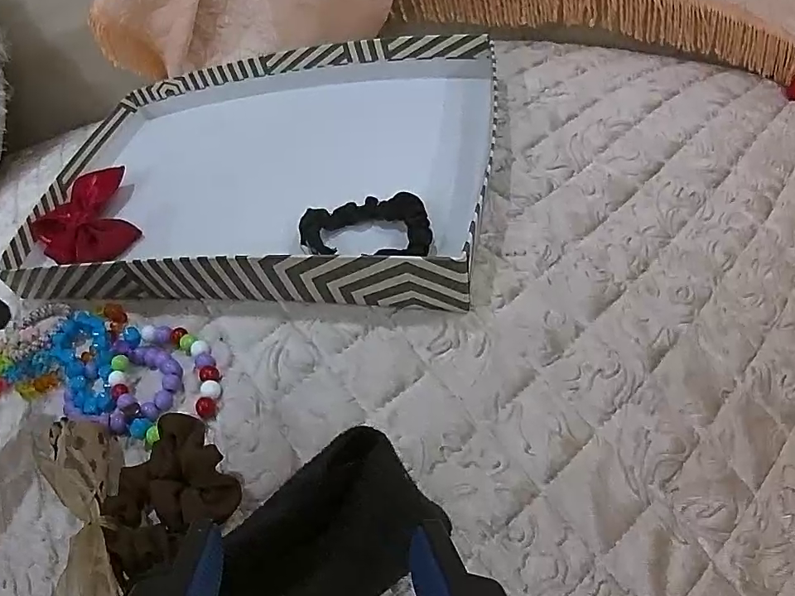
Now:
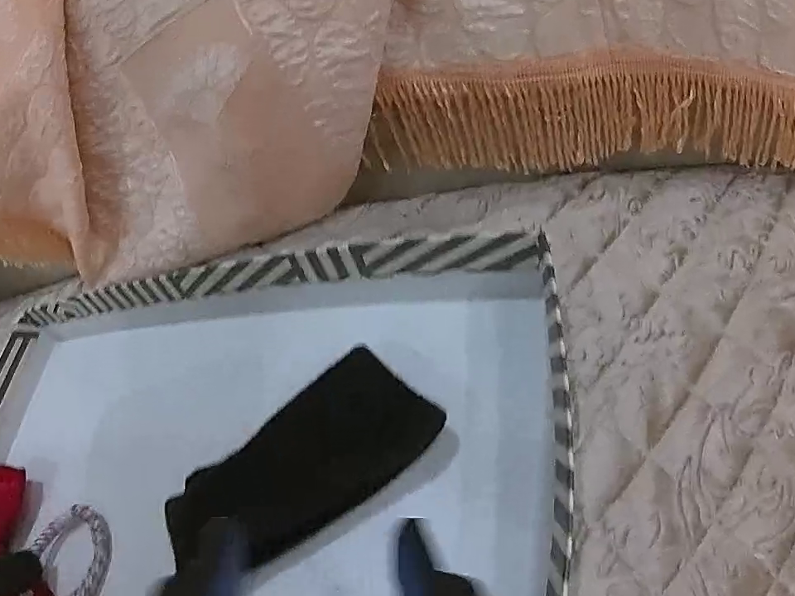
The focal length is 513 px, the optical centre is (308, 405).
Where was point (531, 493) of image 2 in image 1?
[481, 141]
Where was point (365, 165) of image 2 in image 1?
[391, 16]
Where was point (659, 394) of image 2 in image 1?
[557, 114]
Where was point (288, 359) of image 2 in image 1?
[335, 101]
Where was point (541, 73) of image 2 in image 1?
out of view
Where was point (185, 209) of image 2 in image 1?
[267, 33]
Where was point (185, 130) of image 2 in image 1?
out of view
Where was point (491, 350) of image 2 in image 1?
[460, 95]
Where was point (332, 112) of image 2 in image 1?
out of view
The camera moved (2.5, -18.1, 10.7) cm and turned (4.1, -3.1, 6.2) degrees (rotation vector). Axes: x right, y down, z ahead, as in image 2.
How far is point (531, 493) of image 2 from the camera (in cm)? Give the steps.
Same point in image 1: (481, 141)
Lens distortion: too large to triangulate
Depth ≈ 16.4 cm
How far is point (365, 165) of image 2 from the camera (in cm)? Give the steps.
Same point in image 1: (391, 16)
Lens distortion: too large to triangulate
Depth ≈ 24.0 cm
